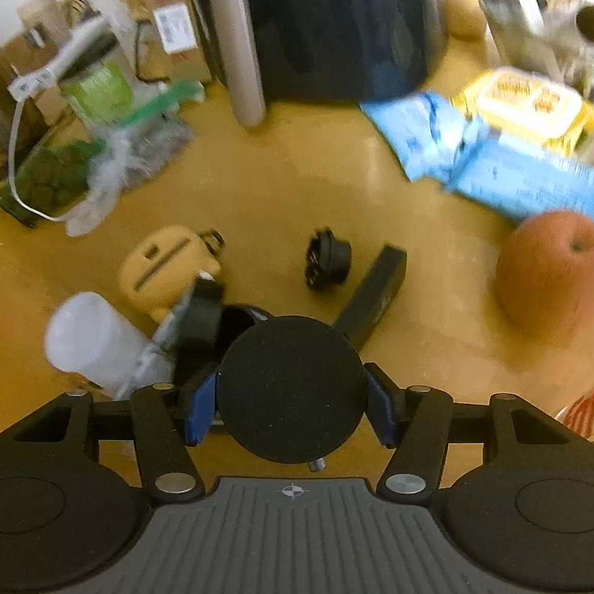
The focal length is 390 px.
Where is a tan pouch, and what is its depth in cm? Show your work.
Pixel: (163, 270)
Edge pixels: (125, 298), (216, 232)
Size in the image = sqrt((216 - 125)^2 + (298 - 232)^2) = 112 px
Actual size: about 7.9 cm
Distance = focal length * actual size / size in the image = 390 * 7.9 / 112 = 27.5 cm
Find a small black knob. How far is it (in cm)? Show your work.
Pixel: (328, 260)
Edge pixels: (326, 290), (330, 229)
Size in the image = sqrt((330 - 326)^2 + (290 - 229)^2) = 61 px
Actual size: about 4.0 cm
Distance = focal length * actual size / size in the image = 390 * 4.0 / 61 = 25.6 cm
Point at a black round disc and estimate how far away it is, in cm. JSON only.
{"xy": [292, 388], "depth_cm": 11.6}
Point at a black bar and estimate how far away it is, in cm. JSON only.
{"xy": [375, 299], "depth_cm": 21.7}
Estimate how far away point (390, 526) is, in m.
0.048
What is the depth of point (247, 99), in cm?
31.8
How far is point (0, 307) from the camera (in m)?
0.330
